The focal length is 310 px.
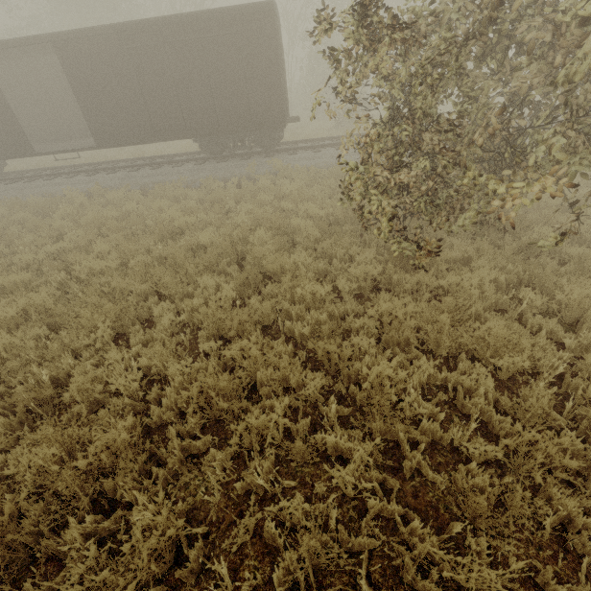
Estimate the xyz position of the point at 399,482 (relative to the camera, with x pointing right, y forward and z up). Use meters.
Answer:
(1.10, 3.26, -1.97)

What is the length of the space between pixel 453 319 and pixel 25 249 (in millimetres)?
11000

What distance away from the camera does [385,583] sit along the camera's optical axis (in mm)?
2644

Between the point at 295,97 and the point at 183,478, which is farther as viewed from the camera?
the point at 295,97

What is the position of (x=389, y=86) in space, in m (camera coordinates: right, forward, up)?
(1.43, 4.68, 3.19)

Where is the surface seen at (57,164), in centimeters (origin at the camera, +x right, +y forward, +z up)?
(-1504, 1923, 827)

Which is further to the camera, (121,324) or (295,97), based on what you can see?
(295,97)

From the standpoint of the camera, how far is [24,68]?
13.9 meters

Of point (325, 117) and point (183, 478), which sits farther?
point (325, 117)

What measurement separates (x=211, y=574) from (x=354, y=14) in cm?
682

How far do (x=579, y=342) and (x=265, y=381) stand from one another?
429cm

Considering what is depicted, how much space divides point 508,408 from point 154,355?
469 cm

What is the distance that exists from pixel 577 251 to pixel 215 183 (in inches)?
416

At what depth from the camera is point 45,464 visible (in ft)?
10.7

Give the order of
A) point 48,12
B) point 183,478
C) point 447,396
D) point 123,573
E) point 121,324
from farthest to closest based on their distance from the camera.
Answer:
point 48,12, point 121,324, point 447,396, point 183,478, point 123,573

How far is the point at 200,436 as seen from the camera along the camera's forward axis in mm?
3653

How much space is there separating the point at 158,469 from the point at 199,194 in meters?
9.76

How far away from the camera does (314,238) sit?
7.15 meters

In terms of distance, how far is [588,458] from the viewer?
3.07m

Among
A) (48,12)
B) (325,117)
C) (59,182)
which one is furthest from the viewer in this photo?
(48,12)

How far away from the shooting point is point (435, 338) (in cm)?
443

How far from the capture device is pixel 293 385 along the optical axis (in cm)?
399

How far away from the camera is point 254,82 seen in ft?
37.1
